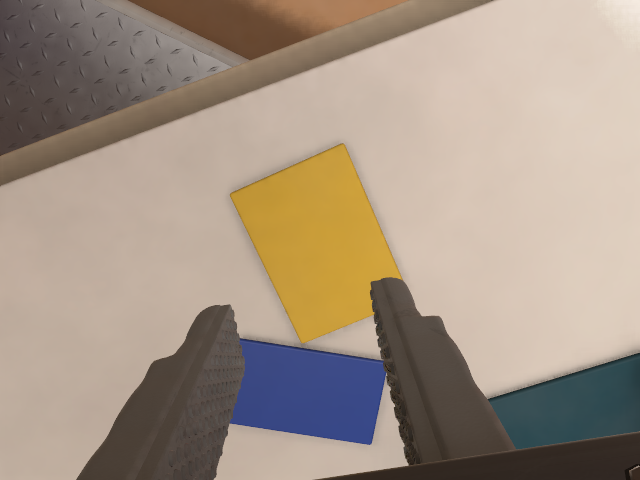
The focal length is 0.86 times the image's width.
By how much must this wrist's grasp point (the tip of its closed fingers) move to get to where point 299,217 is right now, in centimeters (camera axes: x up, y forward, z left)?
(4.0, 9.9, 0.6)

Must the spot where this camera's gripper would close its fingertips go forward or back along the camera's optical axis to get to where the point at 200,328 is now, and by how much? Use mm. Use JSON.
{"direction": "back", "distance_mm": 21}

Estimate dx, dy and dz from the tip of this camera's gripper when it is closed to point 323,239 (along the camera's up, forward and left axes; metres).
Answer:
(0.029, 0.101, -0.006)

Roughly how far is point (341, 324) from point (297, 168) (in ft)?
0.283

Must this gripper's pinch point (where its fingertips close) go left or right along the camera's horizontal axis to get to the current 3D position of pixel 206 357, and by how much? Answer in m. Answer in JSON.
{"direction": "left", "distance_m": 0.025}

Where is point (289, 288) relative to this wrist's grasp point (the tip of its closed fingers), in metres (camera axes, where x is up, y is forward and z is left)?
(0.003, 0.108, 0.012)

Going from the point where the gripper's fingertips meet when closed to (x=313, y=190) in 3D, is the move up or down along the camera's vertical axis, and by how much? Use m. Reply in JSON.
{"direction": "up", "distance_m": 0.053}

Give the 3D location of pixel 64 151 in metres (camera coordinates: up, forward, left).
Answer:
(0.053, 0.330, 0.153)

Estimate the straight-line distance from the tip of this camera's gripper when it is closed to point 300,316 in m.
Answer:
0.112

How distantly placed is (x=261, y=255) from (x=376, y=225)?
6.2 centimetres

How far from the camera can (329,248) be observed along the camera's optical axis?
28.6 centimetres

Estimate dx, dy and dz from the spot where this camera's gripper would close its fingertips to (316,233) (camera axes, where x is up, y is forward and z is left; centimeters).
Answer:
(3.2, 10.1, -0.3)

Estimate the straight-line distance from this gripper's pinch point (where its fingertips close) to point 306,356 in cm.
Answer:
12.2

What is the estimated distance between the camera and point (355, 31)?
31.1cm

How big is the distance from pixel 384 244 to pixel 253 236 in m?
0.068

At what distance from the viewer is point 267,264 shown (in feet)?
0.947

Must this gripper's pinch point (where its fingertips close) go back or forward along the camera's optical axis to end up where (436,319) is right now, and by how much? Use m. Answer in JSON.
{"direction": "back", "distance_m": 0.044}

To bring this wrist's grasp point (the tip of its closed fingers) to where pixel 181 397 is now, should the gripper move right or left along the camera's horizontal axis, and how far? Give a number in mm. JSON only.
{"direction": "left", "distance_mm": 27}

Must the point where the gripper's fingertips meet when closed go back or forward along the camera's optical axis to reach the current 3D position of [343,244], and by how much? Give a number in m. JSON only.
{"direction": "forward", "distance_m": 0.102}

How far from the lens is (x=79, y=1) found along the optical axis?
761 millimetres
